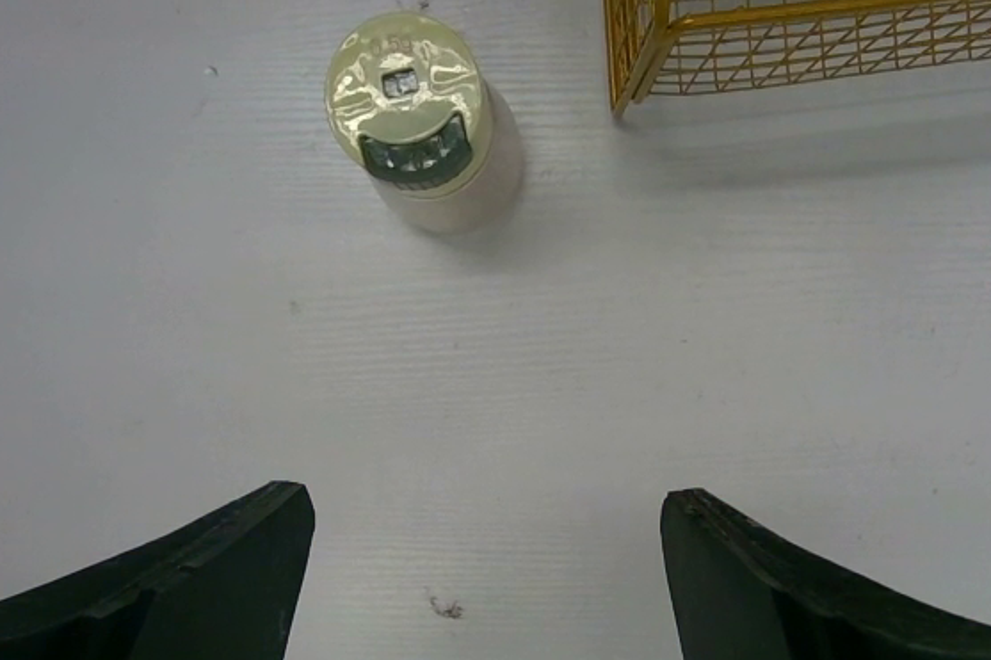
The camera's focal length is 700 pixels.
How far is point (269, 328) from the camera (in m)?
0.319
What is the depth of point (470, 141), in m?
0.202
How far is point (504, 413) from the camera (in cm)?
32.2
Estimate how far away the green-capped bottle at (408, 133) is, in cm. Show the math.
Physical size ≈ 4.4 cm
Edge pixels: (360, 165), (487, 84)
Size in the image = √((487 − 360)² + (165 − 84)²) = 151 px
Distance from the camera = focal length × physical size ÷ size in the image = 700 × 4.4 ÷ 151 = 20.4 cm
